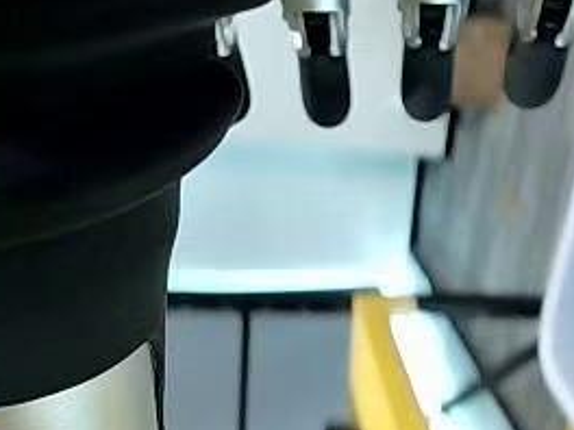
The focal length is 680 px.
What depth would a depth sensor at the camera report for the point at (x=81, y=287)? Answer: 6.7 cm
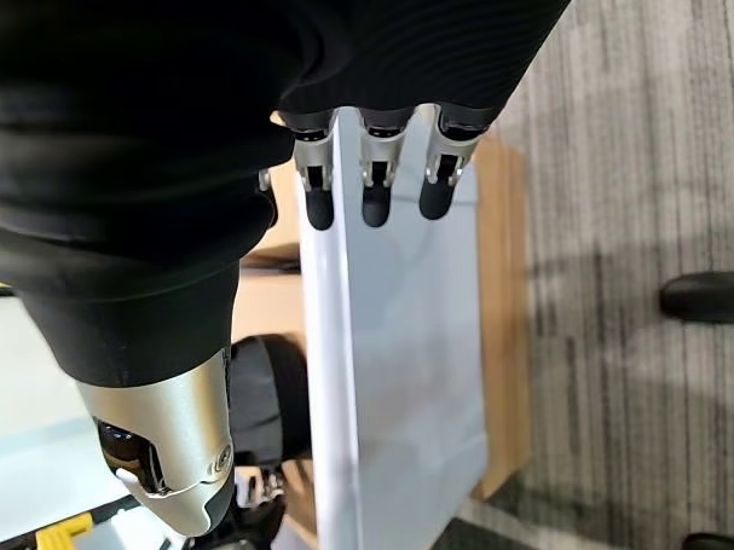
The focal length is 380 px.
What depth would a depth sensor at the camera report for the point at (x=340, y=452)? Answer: 26.7 cm
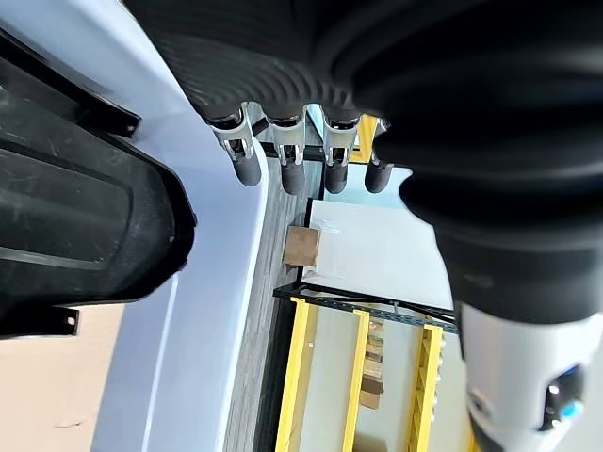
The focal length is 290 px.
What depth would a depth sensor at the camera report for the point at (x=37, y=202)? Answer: 14.5 cm
